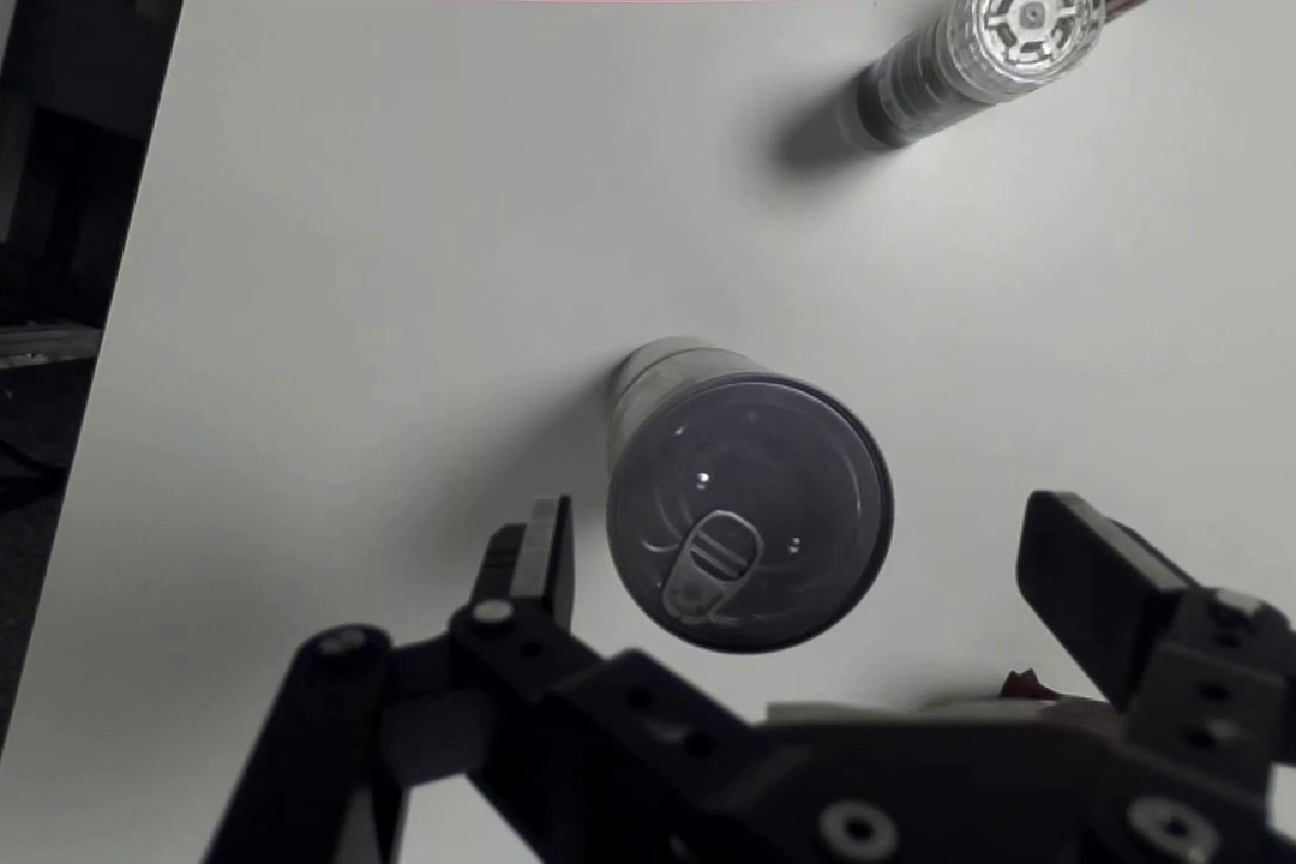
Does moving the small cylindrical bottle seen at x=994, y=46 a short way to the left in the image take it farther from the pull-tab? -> no
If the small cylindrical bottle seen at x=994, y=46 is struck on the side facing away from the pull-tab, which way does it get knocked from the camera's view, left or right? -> left
